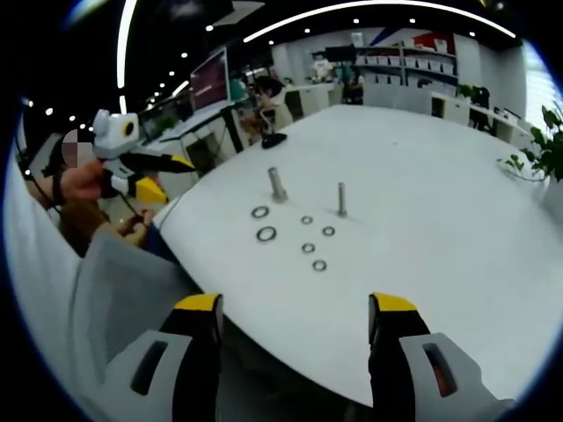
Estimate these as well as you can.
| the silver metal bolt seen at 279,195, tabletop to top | 2.6 inches |
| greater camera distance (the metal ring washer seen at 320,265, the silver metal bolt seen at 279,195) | The silver metal bolt |
